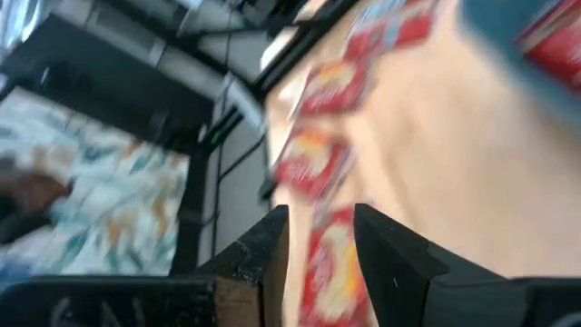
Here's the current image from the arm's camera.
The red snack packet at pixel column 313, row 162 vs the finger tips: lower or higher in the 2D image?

Higher

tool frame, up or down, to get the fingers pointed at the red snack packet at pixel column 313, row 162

Down

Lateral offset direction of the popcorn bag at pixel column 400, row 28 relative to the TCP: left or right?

Right

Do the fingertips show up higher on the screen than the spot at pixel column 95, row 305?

Yes

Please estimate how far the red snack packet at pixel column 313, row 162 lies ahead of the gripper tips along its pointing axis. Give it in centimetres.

~35.2 cm

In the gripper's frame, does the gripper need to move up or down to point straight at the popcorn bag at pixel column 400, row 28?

Up

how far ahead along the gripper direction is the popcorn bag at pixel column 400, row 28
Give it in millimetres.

~391 mm

